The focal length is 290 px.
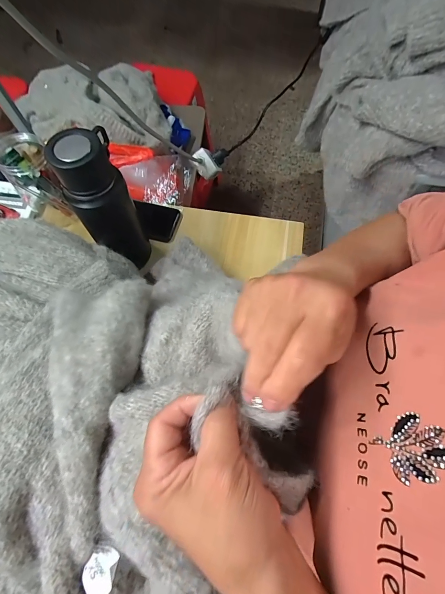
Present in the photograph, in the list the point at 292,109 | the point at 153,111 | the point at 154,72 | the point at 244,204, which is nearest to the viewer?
the point at 153,111

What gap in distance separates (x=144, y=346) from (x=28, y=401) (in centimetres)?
11.5

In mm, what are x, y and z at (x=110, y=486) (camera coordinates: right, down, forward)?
(-90, 152, 235)

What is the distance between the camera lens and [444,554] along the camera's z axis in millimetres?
140

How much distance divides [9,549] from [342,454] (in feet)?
0.937

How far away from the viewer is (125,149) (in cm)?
69.3

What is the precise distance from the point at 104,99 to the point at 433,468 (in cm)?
95.7

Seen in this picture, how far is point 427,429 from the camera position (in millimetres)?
170

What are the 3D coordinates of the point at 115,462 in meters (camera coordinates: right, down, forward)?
(-0.090, 0.139, 0.246)

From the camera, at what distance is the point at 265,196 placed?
1.468 meters

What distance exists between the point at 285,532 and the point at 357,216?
0.626 meters

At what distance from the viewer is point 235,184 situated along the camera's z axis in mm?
1497

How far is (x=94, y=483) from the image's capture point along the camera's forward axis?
0.802ft

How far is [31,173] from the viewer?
49.2cm

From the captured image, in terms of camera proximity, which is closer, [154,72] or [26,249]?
[26,249]

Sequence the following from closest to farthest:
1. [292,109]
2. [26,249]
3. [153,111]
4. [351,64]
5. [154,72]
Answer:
1. [26,249]
2. [351,64]
3. [153,111]
4. [154,72]
5. [292,109]

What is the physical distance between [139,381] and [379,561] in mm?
232

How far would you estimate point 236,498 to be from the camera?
145 mm

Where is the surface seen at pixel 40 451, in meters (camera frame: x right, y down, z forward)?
(-0.166, 0.141, 0.267)

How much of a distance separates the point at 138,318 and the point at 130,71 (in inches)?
33.63

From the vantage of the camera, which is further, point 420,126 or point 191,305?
point 420,126

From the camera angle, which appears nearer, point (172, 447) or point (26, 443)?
point (172, 447)

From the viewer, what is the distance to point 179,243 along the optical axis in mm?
497
